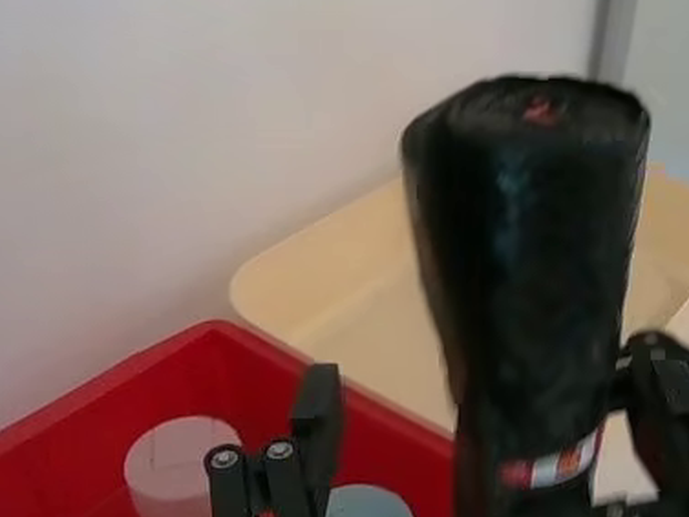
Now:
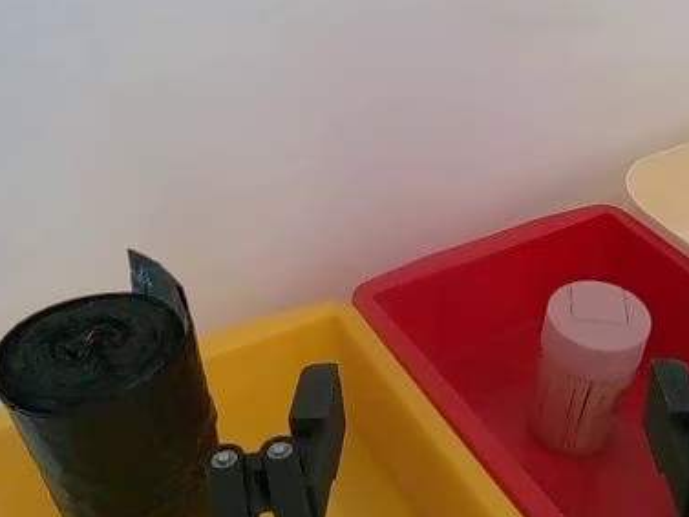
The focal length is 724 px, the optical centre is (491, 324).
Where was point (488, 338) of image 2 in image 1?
[114, 492]
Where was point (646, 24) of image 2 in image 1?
[218, 130]
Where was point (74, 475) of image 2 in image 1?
out of view
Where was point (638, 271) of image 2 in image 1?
[258, 381]
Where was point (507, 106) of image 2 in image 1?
[76, 245]
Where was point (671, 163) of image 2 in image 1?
[285, 257]
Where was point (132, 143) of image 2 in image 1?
out of view
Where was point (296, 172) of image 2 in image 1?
out of view
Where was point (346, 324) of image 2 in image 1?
out of view
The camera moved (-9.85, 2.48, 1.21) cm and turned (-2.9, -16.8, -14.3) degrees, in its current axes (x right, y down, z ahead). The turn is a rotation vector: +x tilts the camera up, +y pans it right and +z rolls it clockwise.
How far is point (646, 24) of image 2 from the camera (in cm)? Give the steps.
Match in image 1: (218, 130)
Lens distortion: small
With the camera's turn undone = (218, 130) rotated by (2.9, 16.8, 14.3) degrees = (495, 68)
Parallax in x = 495 - 646 = -151 px
Pixels from centre = 495 - 491 = 4 px
Depth = (focal length · move right - pixels from centre · move ahead) / parallax = (724 · (-9.85) - 4 · 1.21) / (-151) = (-7131.4 - 4.84) / (-151) = -7136.24 / (-151) = 47.3 cm
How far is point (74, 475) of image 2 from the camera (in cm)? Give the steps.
Match in image 1: out of view, so can't triangulate
Depth ≈ 18.5 cm
